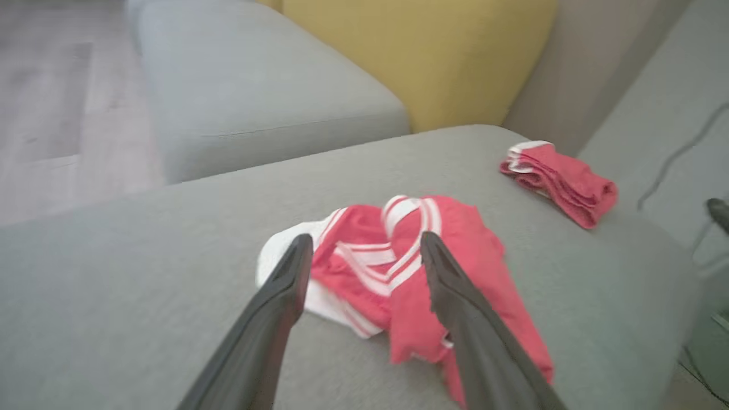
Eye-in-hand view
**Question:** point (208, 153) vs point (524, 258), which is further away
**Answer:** Point (208, 153)

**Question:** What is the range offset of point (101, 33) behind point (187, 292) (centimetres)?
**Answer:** Approximately 144.2 cm

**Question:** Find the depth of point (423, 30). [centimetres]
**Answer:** Approximately 67.6 cm

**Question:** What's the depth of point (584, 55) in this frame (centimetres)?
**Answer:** Approximately 66.2 cm

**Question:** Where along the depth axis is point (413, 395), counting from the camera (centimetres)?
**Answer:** Approximately 21.0 cm

